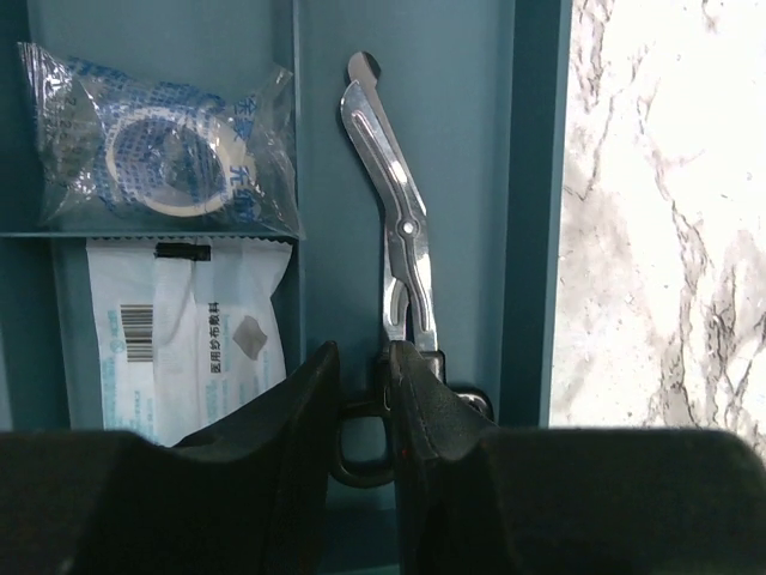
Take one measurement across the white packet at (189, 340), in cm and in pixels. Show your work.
True span ≈ 5.3 cm
Edges: (98, 343), (279, 339)
Span in pixels = √((279 - 98)² + (343 - 339)²) = 181 px
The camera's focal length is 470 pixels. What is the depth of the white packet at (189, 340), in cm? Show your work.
Depth = focal length · true span / span in pixels = 470 · 5.3 / 181 = 13.8 cm
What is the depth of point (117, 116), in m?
0.13
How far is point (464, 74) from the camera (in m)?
0.16
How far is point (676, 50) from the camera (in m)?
0.18
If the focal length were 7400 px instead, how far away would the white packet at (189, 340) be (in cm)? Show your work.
Depth = focal length · true span / span in pixels = 7400 · 5.3 / 181 = 216.7 cm
